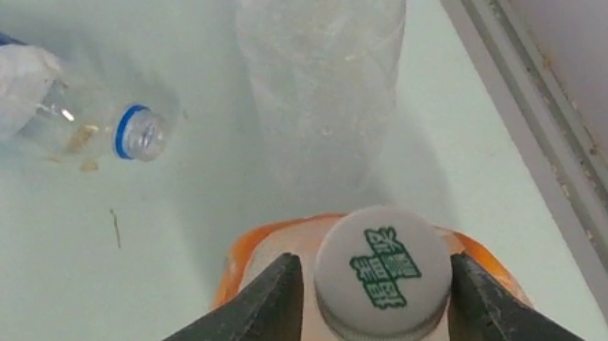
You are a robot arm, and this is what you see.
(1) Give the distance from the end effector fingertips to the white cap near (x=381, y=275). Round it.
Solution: Approximately 3 cm.
